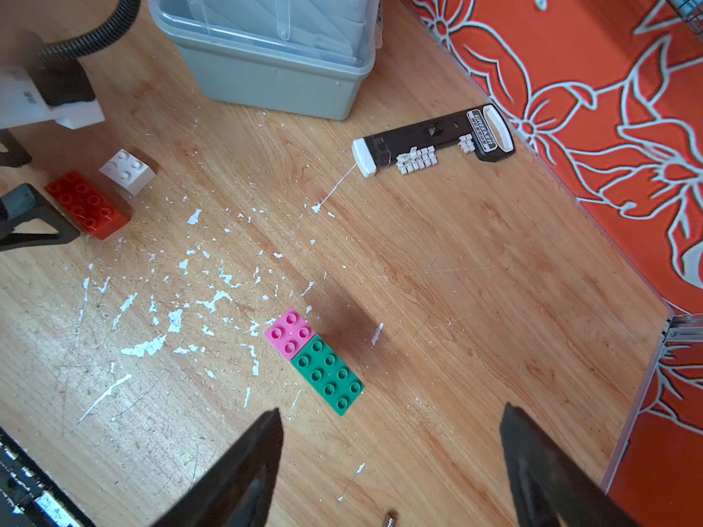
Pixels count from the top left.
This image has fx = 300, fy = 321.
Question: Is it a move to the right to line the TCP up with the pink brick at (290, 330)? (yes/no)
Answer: no

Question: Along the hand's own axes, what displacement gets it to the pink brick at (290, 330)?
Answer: left by 92 mm, down by 82 mm, forward by 142 mm

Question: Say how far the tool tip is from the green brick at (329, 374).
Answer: ~181 mm

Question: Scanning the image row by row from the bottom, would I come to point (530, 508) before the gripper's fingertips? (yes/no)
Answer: yes

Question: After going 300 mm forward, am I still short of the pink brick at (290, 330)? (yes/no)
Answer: no

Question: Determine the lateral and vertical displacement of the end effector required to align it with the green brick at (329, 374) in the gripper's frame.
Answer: left by 58 mm, down by 115 mm

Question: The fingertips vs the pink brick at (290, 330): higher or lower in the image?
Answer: lower

